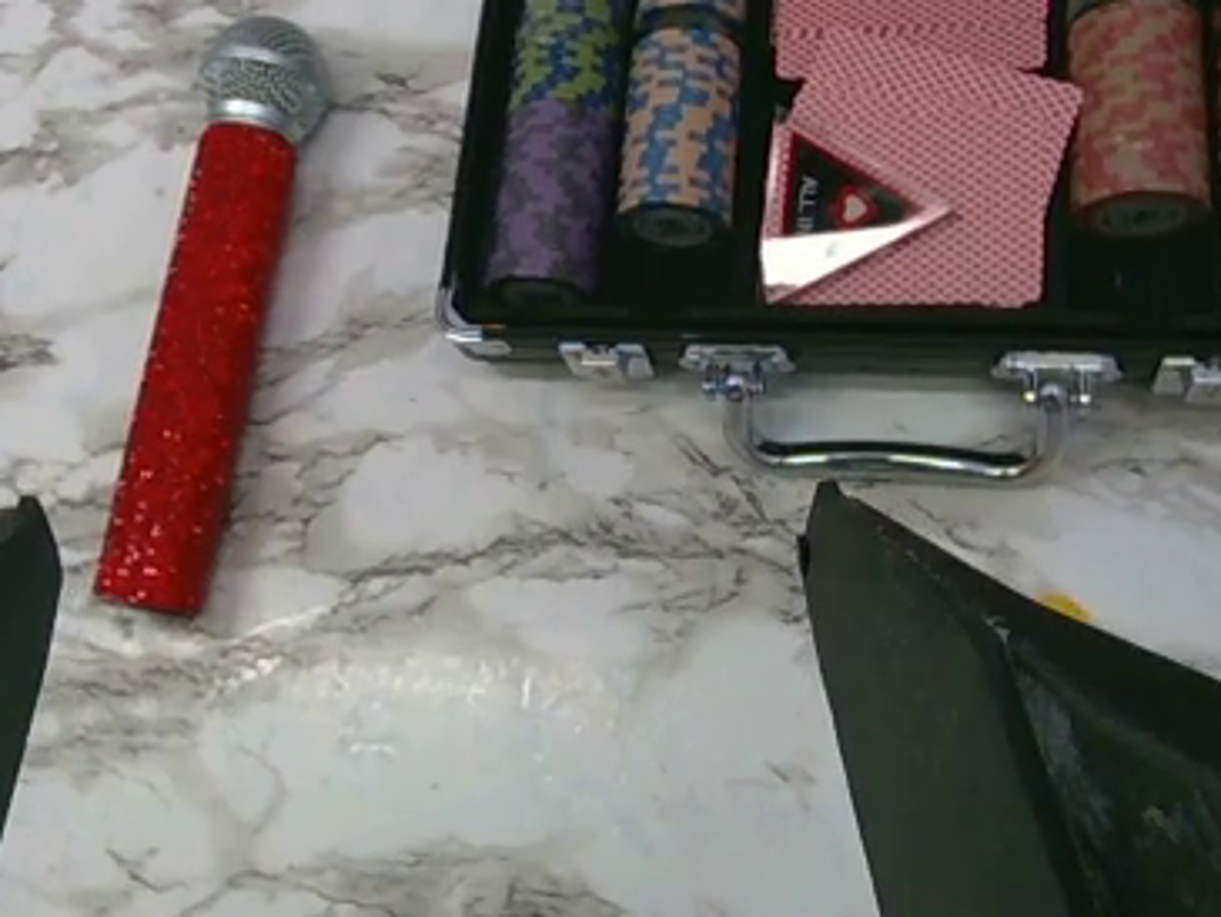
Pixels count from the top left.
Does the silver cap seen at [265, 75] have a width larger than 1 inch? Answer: Yes.
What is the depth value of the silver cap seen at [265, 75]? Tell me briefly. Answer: Roughly 19.5 inches from the viewpoint.
